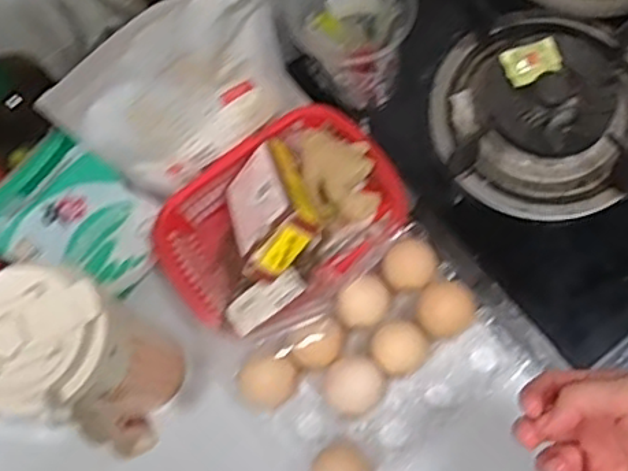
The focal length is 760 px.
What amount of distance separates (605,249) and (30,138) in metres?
0.446

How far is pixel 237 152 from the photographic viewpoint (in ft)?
2.051

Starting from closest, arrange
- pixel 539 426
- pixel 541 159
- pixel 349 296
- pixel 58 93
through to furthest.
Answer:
pixel 539 426 → pixel 58 93 → pixel 349 296 → pixel 541 159

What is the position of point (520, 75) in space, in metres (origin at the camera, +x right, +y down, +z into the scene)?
(0.176, -0.135, 0.625)

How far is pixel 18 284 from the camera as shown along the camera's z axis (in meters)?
0.459

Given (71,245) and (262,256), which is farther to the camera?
(71,245)

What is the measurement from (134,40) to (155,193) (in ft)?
0.505

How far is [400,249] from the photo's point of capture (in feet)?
1.904

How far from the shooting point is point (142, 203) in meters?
0.611

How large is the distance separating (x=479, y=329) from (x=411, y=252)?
0.085 meters

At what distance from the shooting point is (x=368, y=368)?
22.05 inches

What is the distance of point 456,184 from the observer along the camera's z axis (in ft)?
2.103

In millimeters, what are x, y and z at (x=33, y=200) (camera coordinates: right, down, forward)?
(-195, -25, 561)

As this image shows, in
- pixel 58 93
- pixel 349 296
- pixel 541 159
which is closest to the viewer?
pixel 58 93

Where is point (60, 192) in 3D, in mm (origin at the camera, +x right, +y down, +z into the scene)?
(-181, -32, 576)

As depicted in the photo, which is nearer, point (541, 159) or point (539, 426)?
point (539, 426)

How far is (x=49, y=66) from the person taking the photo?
56.2 centimetres

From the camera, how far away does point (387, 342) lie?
1.855 ft

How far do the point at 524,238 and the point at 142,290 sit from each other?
0.319 meters

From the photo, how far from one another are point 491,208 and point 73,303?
13.49 inches

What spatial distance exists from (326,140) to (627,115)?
268mm

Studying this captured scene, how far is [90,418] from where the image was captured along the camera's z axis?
47.0cm
